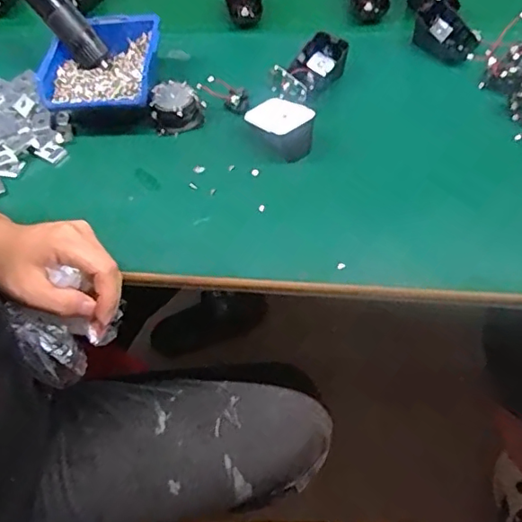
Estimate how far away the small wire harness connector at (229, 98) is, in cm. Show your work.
Opposite edges: (197, 84), (247, 109)
Physical span ≈ 5.9 cm
Span in pixels = √((247 - 197)² + (109 - 84)²) = 56 px
Focal length ≈ 560 px
Distance = focal length · physical span / span in pixels = 560 · 5.9 / 56 = 59.0 cm
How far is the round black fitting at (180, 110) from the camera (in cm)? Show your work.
Opposite edges: (149, 107), (204, 107)
Physical span ≈ 5.7 cm
Span in pixels = 204 - 149 = 55 px
Distance = focal length · physical span / span in pixels = 560 · 5.7 / 55 = 58.0 cm
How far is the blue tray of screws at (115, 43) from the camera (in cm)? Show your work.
Opposite edges: (37, 69), (155, 68)
Physical span ≈ 12.4 cm
Span in pixels = √((155 - 37)² + (69 - 68)²) = 118 px
Distance = focal length · physical span / span in pixels = 560 · 12.4 / 118 = 58.8 cm
